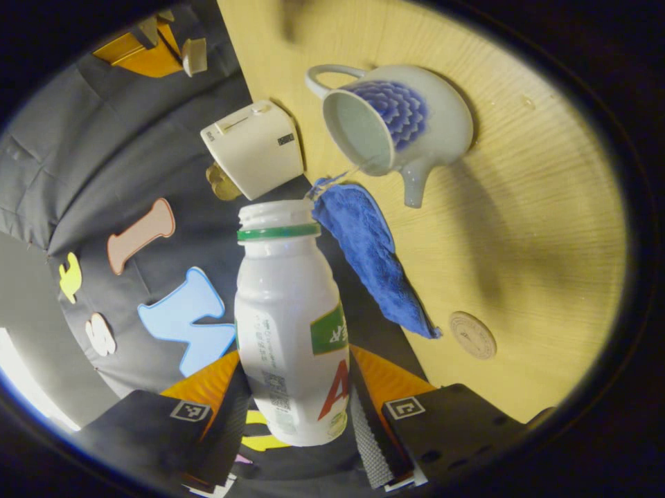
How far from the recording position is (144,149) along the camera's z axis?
1.484 ft

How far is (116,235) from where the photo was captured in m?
0.49

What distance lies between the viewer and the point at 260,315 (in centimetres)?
8.3

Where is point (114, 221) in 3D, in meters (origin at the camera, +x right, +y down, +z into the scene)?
(-0.756, -0.119, 0.491)

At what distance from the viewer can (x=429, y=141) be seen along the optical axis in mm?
85

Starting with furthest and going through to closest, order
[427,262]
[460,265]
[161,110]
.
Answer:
[161,110]
[427,262]
[460,265]

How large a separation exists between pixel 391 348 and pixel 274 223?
590 millimetres

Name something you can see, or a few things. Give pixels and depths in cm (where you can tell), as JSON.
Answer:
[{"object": "white water bottle", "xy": [289, 324]}, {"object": "teapot lid", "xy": [193, 57]}, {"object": "round coaster", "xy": [473, 334]}, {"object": "blue cloth", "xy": [375, 259], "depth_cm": 38.1}, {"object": "wooden table", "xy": [528, 229]}]

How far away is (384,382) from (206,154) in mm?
745

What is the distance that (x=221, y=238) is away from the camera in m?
0.53

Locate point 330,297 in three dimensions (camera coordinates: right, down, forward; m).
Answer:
(-0.001, 0.024, 0.095)

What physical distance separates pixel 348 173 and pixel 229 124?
0.751ft

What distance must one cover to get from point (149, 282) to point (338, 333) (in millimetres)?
666

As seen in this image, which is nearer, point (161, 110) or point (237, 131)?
point (237, 131)

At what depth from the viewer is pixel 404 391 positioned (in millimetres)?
78

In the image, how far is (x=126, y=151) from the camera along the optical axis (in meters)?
0.40

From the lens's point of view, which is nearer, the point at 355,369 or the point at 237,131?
the point at 355,369

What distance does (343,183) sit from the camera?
36.3 cm
